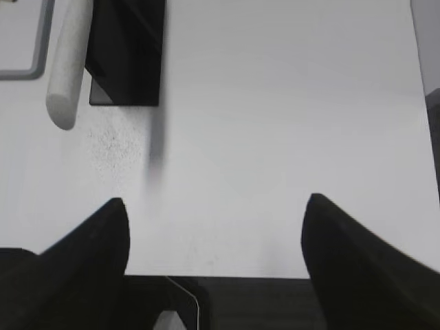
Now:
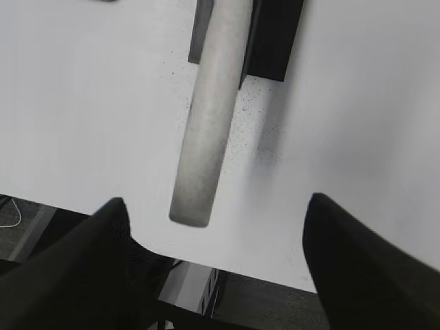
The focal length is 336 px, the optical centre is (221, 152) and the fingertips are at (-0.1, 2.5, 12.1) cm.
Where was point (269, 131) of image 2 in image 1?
[155, 142]
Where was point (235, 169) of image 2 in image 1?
[134, 173]
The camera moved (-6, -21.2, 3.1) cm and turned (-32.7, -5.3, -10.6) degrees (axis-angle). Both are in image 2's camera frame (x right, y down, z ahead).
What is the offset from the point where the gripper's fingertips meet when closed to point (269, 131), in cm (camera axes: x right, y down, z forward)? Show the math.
Match in image 1: (155, 142)
Lens distortion: small
With the camera's turn undone = (155, 142) rotated by (32.7, 5.3, 10.6) degrees = (201, -88)
Parallax in y = -88 − 131 = -219 px
Pixels from centre = -88 − 152 = -240 px
Depth = (focal length × move down − pixels from centre × move ahead) ÷ parallax = (336 × (-21.2) − (-240) × 3.1) ÷ (-219) = (-7123.2 − (-744)) ÷ (-219) = -6379.2 ÷ (-219) = 29.1 cm
Right of the camera = (x − centre x) × depth ÷ focal length = (269 − 221) × 29.1 ÷ 336 = 4.2 cm
Down from the camera = (y − centre y) × depth ÷ focal length = (131 − 152) × 29.1 ÷ 336 = -1.8 cm
From the fingertips = (right, down, depth) − fingertips = (4.2, -1.8, 29.1) − (-0.1, 2.5, 12.1) = (4.3, -4.3, 17.0) cm
Between the fingers? no
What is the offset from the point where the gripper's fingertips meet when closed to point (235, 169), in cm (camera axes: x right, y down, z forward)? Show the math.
Match in image 1: (134, 173)
Lens distortion: small
With the camera's turn undone = (134, 173) rotated by (32.7, 5.3, 10.6) degrees = (173, -49)
Parallax in y = -49 − 169 = -218 px
Pixels from centre = -49 − 152 = -201 px
Depth = (focal length × move down − pixels from centre × move ahead) ÷ parallax = (336 × (-21.2) − (-201) × 3.1) ÷ (-218) = (-7123.2 − (-623.1)) ÷ (-218) = -6500.1 ÷ (-218) = 29.8 cm
Right of the camera = (x − centre x) × depth ÷ focal length = (235 − 221) × 29.8 ÷ 336 = 1.2 cm
Down from the camera = (y − centre y) × depth ÷ focal length = (169 − 152) × 29.8 ÷ 336 = 1.5 cm
From the fingertips = (right, down, depth) − fingertips = (1.2, 1.5, 29.8) − (-0.1, 2.5, 12.1) = (1.3, -1.0, 17.7) cm
Between the fingers? no
